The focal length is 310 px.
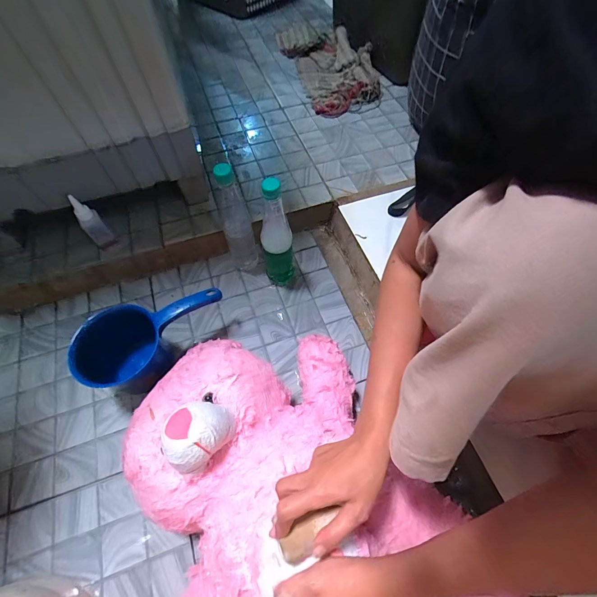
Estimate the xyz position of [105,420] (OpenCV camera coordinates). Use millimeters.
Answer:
(-354, 222, 566)

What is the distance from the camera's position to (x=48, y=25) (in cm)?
42.4

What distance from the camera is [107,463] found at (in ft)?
1.741

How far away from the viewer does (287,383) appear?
23.43 inches

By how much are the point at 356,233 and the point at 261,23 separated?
1088mm

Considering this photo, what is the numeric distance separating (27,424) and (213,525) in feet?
1.377

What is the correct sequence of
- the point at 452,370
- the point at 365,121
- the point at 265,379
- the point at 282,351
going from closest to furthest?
the point at 452,370 < the point at 265,379 < the point at 282,351 < the point at 365,121

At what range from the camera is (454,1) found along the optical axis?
0.596 meters

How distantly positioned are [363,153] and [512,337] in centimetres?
74.7

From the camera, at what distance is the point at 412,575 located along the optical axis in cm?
27.9

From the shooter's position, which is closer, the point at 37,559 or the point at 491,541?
the point at 491,541

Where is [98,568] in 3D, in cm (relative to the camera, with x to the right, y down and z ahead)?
(-30.0, 40.4, 46.3)

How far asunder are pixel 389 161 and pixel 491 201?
25.39 inches

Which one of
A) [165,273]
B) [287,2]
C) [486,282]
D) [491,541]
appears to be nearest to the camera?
[486,282]

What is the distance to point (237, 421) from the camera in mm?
442

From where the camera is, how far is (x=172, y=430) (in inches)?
15.37

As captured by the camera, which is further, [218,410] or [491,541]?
[218,410]

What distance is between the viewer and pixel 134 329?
0.573 metres

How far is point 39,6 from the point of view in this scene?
396mm

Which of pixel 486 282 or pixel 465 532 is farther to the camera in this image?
pixel 465 532

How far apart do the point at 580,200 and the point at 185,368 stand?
1.602ft

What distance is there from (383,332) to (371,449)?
5.26 inches

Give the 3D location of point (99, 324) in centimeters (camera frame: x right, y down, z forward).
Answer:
(-34.1, 4.5, 53.1)
